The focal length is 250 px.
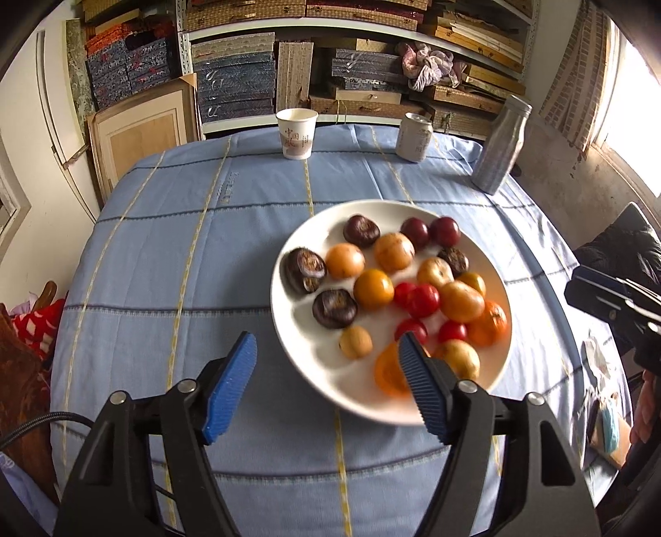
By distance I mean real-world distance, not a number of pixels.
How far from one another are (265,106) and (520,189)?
1161 mm

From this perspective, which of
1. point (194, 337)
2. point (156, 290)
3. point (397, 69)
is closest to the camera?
point (194, 337)

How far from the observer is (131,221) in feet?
1.012

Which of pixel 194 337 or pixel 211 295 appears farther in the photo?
pixel 211 295

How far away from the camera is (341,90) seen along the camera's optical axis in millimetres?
1009

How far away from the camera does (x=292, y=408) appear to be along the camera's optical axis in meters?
0.195

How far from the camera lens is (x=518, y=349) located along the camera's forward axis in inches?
9.16

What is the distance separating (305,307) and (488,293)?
20.9 centimetres

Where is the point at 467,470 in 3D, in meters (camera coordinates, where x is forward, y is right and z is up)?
(0.041, 0.034, -0.048)

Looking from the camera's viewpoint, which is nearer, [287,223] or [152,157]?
[287,223]

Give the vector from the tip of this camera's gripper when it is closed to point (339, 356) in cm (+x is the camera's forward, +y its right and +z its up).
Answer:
(8.5, 1.1, -3.9)

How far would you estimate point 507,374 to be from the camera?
0.215m

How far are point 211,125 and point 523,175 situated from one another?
190.2 cm

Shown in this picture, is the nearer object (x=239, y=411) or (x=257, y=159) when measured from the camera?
(x=239, y=411)

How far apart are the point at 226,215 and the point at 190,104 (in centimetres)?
98.1

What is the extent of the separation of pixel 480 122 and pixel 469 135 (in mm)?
123

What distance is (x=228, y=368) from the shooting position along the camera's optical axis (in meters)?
0.087

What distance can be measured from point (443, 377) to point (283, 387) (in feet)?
0.533

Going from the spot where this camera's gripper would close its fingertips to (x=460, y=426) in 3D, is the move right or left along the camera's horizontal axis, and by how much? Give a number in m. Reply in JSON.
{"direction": "right", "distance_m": 0.040}

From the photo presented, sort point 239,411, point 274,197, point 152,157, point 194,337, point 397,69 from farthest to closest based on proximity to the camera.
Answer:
1. point 397,69
2. point 152,157
3. point 274,197
4. point 194,337
5. point 239,411

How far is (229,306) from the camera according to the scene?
0.248 m

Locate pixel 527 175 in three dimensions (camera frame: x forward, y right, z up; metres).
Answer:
(1.188, 1.314, 0.635)

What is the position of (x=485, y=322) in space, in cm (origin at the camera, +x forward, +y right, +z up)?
(20.4, 15.1, -4.7)

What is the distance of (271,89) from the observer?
982 mm

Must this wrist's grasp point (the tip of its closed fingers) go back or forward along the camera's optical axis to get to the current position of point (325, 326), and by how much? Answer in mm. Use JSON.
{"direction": "forward", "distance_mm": 91}

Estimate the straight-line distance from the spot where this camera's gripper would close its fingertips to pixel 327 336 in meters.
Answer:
0.098

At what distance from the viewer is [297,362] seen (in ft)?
0.596
